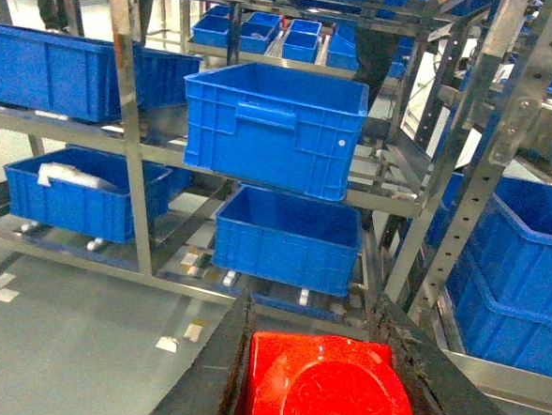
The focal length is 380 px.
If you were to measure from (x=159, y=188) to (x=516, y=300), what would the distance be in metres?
1.088

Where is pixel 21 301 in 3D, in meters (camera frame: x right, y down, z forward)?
(-0.868, 0.322, 1.270)

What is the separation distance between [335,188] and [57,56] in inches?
27.77

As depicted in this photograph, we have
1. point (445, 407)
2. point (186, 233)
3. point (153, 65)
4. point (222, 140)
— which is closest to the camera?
point (445, 407)

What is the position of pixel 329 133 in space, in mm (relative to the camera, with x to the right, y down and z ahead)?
(90, -125, 641)

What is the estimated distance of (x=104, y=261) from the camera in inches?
43.39

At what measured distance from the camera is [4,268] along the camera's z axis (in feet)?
4.527

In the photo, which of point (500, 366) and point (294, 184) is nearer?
point (294, 184)

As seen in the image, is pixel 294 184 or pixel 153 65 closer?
pixel 294 184

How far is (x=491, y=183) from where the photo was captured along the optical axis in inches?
29.66

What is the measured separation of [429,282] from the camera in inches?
35.96

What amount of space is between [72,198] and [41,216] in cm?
15.5

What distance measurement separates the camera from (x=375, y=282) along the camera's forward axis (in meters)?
1.223

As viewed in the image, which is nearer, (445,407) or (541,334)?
(445,407)

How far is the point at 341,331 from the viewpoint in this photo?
1032 millimetres

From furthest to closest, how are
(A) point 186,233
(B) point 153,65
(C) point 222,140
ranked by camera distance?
(A) point 186,233
(B) point 153,65
(C) point 222,140

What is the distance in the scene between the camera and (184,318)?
1294 mm

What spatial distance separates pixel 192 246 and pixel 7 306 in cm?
63.7

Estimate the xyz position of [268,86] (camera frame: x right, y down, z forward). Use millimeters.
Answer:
(-21, -326, 1023)

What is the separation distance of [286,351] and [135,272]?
1.092 metres

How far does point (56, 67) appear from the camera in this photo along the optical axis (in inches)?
34.52

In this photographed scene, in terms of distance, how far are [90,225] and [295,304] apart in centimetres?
68.3

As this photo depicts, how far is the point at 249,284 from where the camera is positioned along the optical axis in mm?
1198
